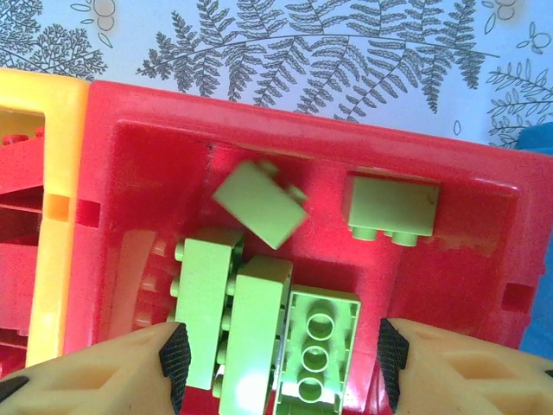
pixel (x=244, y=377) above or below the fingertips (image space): below
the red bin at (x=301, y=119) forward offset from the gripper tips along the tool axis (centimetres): 1.4
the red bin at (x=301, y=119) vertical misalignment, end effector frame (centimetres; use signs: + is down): -5.6
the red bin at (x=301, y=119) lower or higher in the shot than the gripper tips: higher
